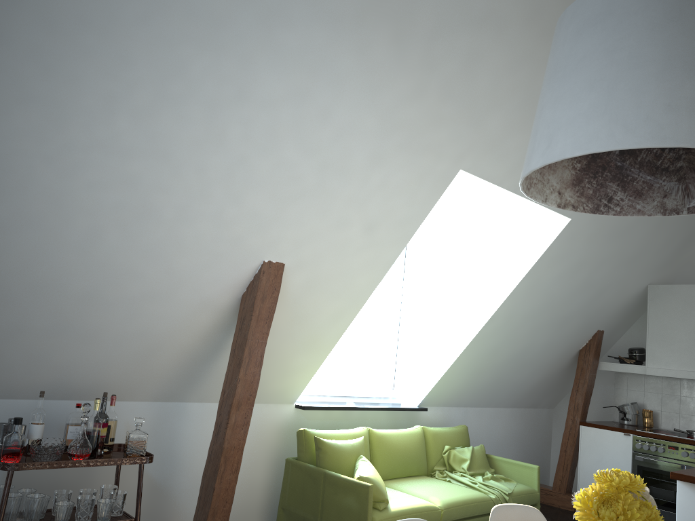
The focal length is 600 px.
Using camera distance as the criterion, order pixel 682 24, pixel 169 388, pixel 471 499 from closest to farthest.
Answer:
pixel 682 24 < pixel 169 388 < pixel 471 499

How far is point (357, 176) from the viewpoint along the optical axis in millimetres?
3410

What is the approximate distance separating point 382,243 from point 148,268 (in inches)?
57.7

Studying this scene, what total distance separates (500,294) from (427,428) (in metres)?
1.30

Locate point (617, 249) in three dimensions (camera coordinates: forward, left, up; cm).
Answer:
(537, -241, 10)

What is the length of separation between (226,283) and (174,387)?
864mm

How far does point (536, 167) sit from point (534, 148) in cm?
8

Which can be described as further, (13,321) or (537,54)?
(537,54)

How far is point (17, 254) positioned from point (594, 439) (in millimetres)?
5432

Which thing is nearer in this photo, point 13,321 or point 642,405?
point 13,321

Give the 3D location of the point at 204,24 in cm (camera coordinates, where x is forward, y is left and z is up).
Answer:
(249, 59, 98)

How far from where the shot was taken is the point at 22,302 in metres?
2.93

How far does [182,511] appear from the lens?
12.9ft

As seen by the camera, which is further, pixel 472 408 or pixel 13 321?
pixel 472 408

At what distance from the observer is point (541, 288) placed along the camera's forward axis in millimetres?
5195

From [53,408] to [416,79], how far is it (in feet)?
8.93

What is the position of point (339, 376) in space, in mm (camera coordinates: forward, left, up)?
(26313, 371, -5059)

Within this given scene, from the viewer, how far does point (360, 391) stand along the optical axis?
5.30m

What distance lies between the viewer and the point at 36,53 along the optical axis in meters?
2.28

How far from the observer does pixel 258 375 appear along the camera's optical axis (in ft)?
11.6

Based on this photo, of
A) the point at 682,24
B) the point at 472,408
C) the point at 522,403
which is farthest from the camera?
the point at 522,403

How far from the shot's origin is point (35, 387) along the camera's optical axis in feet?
10.8

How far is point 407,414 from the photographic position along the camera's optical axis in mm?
5421
